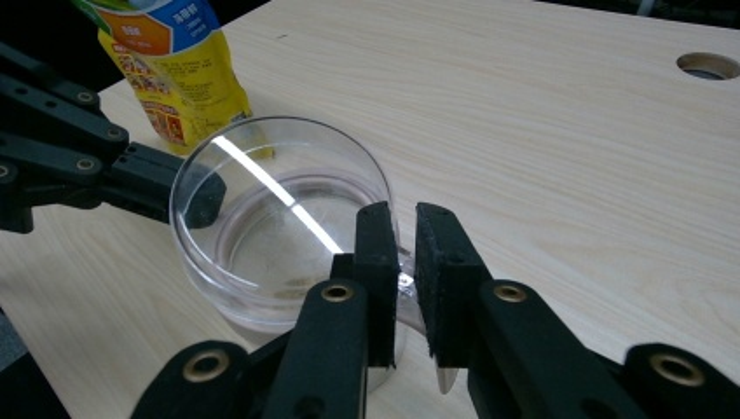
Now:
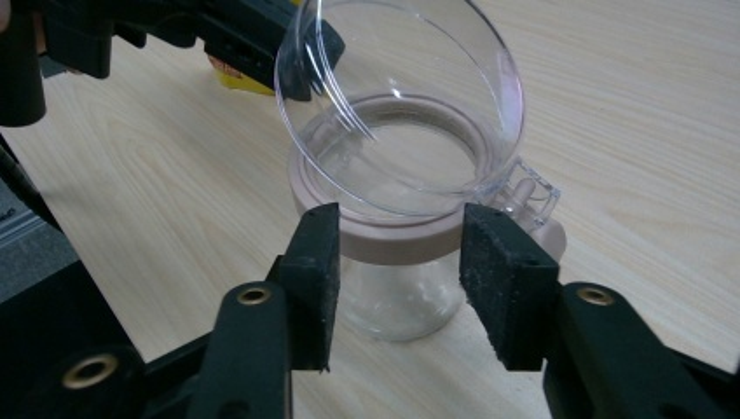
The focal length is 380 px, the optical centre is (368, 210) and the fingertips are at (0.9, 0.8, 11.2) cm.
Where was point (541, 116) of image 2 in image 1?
[473, 152]
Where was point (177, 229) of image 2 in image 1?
[127, 309]
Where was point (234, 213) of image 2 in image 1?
[184, 286]
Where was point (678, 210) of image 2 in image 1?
[600, 234]
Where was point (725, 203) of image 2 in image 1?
[642, 222]
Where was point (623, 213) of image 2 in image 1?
[552, 244]
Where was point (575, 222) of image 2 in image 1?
[507, 258]
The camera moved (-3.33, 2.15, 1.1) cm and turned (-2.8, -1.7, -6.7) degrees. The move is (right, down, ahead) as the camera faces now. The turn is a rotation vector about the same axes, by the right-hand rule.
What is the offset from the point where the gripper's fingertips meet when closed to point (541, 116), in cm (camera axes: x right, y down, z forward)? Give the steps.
Match in image 1: (473, 152)
Lens distortion: small
Without the rotation = (473, 152) rotated by (2.8, 1.7, 6.7) degrees = (493, 146)
Disparity in x = 493 − 541 = -48 px
Pixels from centre = 493 − 368 = 125 px
Depth = (focal length × move right − pixels from centre × move ahead) ÷ disparity = (380 × (-3.33) − 125 × 1.1) ÷ (-48) = (-1265.4 − 137.5) ÷ (-48) = -1402.9 ÷ (-48) = 29.2 cm
Right of the camera ≈ 13.4 cm
Down from the camera ≈ -7.3 cm
From the fingertips = (right, down, depth) − fingertips = (13.4, -7.3, 29.2) − (0.9, 0.8, 11.2) = (12.5, -8.1, 18.0) cm
Between the fingers? no
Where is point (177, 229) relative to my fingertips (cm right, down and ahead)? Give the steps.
Match in image 1: (127, 309)
Lens distortion: small
Without the rotation = (127, 309) rotated by (2.8, 1.7, 6.7) degrees = (136, 261)
Disparity in x = 136 − 177 = -41 px
Pixels from centre = 136 − 368 = -232 px
Depth = (focal length × move right − pixels from centre × move ahead) ÷ disparity = (380 × (-3.33) − (-232) × 1.1) ÷ (-41) = (-1265.4 − (-255.2)) ÷ (-41) = -1010.2 ÷ (-41) = 24.6 cm
Right of the camera = (x − centre x) × depth ÷ focal length = (177 − 368) × 24.6 ÷ 380 = -12.4 cm
Down from the camera = (y − centre y) × depth ÷ focal length = (229 − 210) × 24.6 ÷ 380 = 1.2 cm
From the fingertips = (right, down, depth) − fingertips = (-12.4, 1.2, 24.6) − (0.9, 0.8, 11.2) = (-13.3, 0.4, 13.4) cm
Between the fingers? no
